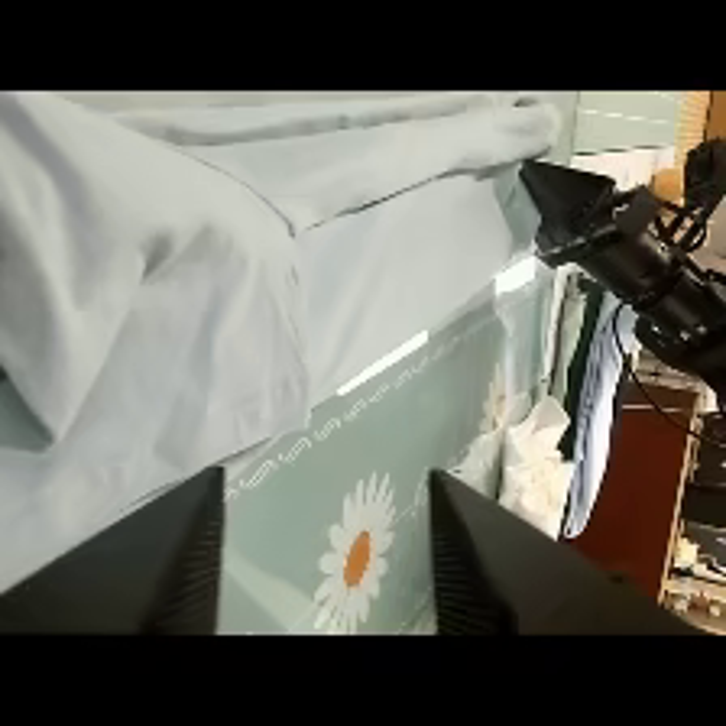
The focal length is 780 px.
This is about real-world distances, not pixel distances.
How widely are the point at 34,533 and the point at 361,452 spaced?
26.6cm

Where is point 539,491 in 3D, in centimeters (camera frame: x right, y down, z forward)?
(22.4, 12.8, 86.6)

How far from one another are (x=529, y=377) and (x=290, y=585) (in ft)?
1.671

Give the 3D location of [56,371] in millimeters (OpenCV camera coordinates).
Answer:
(-92, -1, 255)

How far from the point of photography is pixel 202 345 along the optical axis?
0.329 metres

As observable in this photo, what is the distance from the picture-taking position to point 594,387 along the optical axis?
3.269 feet

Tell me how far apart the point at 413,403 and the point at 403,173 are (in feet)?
0.566

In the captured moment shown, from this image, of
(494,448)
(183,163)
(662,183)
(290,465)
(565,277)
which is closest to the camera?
(183,163)

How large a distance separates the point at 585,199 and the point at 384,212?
27.0 centimetres

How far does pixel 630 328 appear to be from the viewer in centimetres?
99.0

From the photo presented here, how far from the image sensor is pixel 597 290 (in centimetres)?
99.1

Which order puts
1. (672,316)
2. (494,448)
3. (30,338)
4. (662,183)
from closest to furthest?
(30,338)
(672,316)
(494,448)
(662,183)

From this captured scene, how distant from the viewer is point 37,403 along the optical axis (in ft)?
0.826

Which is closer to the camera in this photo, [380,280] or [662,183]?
[380,280]

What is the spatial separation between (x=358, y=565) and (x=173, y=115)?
1.120 feet

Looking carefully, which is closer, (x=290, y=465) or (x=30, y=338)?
(x=30, y=338)

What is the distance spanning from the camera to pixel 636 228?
2.061ft

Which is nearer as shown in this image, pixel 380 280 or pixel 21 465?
pixel 21 465

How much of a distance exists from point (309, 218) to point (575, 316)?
26.45 inches

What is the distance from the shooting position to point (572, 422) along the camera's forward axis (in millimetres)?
1018

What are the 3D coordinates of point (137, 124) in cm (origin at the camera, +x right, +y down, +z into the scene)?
(-7.0, -8.8, 27.3)

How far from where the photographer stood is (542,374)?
93.4cm

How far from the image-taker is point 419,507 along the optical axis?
2.039 feet
